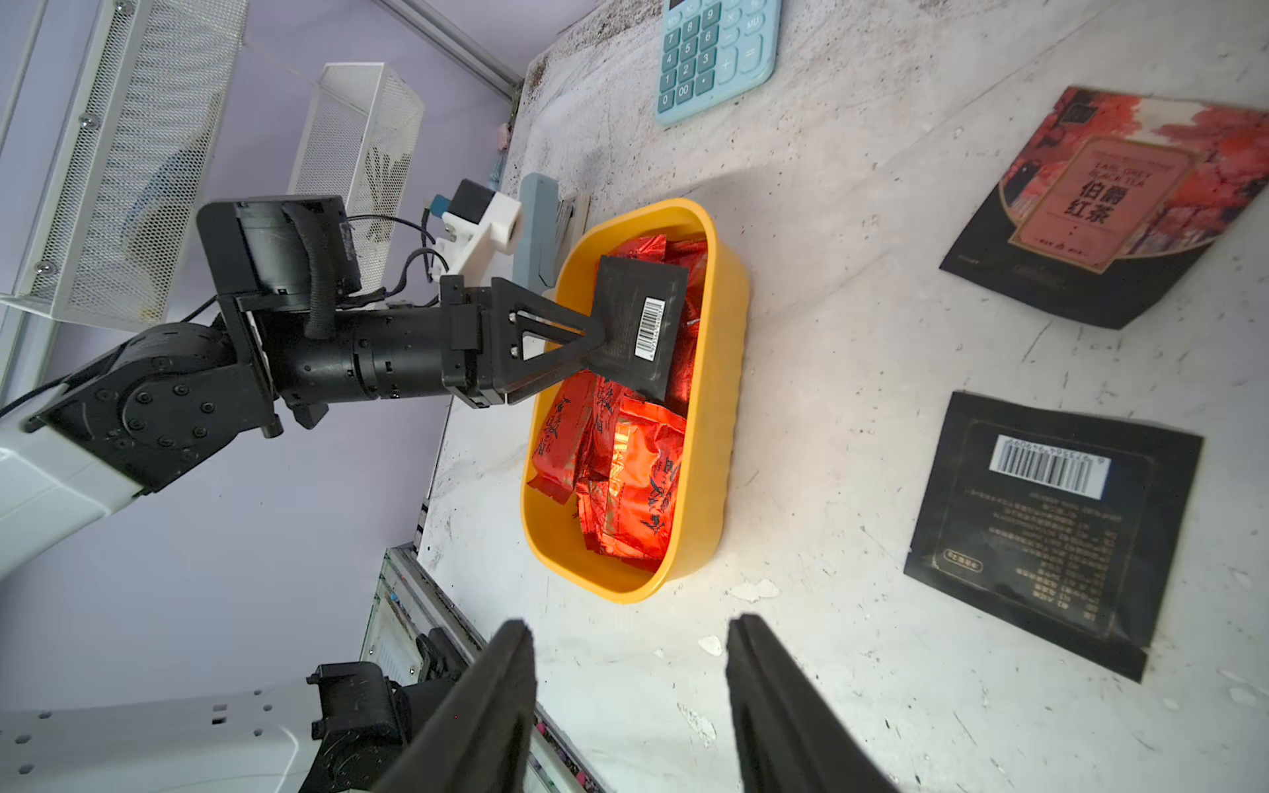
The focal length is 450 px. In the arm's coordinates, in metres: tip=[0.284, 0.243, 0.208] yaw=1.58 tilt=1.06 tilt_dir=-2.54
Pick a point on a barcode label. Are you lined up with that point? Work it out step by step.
Barcode label: at (1064, 469)
Where the gripper would land, going straight down: (898, 595)
Gap right in the picture: about 0.072 m
Gap up in the picture: about 0.049 m
Picture right, in the arm's axes = (cos(yaw), sin(yaw)) = (cos(1.58), sin(1.58)) = (-0.009, 1.000)
Picture up, in the arm's axes = (-sin(yaw), cos(yaw)) = (-1.000, -0.009)
Move = gap right * picture right + gap up * picture up = 0.072 * (-0.009, 1.000) + 0.049 * (-1.000, -0.009) = (-0.050, 0.072) m
Target = tip + move = (0.284, 0.243) + (-0.050, 0.072) = (0.234, 0.315) m
Distance to move = sqrt((-0.050)^2 + 0.072^2) = 0.088 m
Lined up (within 0.02 m)? 0.088 >= 0.02, so no
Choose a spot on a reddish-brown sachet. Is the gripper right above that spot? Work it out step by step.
Reddish-brown sachet: at (641, 477)
Where the gripper would land, going straight down: (898, 595)
Gap right in the picture: about -0.123 m
Gap up in the picture: about 0.061 m
Picture right, in the arm's axes = (cos(yaw), sin(yaw)) = (cos(1.58), sin(1.58)) = (-0.009, 1.000)
Picture up, in the arm's axes = (-sin(yaw), cos(yaw)) = (-1.000, -0.009)
Move = gap right * picture right + gap up * picture up = -0.123 * (-0.009, 1.000) + 0.061 * (-1.000, -0.009) = (-0.060, -0.124) m
Target = tip + move = (0.284, 0.243) + (-0.060, -0.124) = (0.224, 0.119) m
Distance to move = sqrt((-0.060)^2 + (-0.124)^2) = 0.138 m
Lined up (within 0.02 m)? 0.138 >= 0.02, so no
